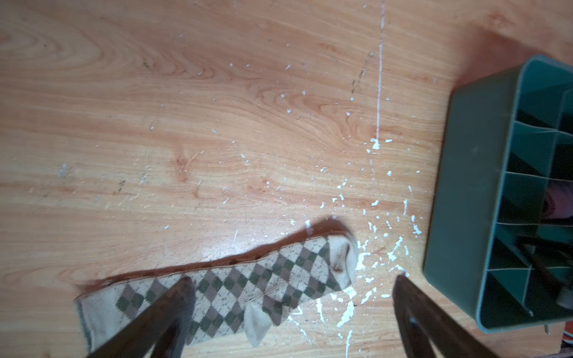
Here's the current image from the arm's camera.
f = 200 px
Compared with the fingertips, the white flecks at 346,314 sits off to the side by 82 mm right.
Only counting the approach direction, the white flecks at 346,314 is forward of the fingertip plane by 111 mm.
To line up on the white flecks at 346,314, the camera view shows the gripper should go down.
